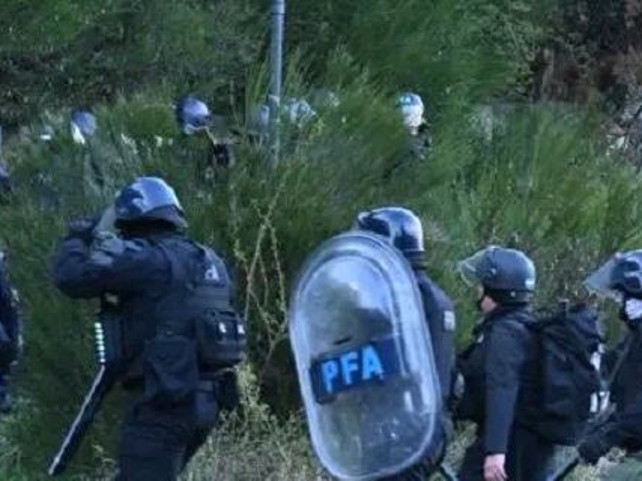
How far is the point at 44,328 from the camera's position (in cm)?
1456

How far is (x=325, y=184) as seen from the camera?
14.6 metres

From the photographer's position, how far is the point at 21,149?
1640 centimetres

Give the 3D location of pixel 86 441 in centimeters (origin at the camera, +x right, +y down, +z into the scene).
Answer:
(-125, 107, 1426)

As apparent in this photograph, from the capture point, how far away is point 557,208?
1597cm

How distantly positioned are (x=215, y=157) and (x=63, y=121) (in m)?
2.14

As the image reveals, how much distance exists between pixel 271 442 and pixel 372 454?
4.63 meters

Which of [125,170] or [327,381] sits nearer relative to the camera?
[327,381]

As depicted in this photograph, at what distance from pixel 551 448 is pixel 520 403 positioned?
0.28 m

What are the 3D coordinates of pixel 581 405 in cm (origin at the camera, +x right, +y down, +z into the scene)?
(111, 70, 1116)

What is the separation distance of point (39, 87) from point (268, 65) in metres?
2.65

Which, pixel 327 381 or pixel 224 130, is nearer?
pixel 327 381

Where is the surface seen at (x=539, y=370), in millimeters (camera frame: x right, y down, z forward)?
(925, 554, 11146)

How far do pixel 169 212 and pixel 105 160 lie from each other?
537 cm

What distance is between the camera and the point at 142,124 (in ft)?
51.3

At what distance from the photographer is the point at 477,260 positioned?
1104 centimetres

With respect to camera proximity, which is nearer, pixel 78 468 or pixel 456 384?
pixel 456 384

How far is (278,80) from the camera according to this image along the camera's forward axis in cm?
1579

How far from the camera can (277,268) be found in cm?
1437

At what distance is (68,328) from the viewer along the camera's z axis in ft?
47.5

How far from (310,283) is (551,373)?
174 centimetres
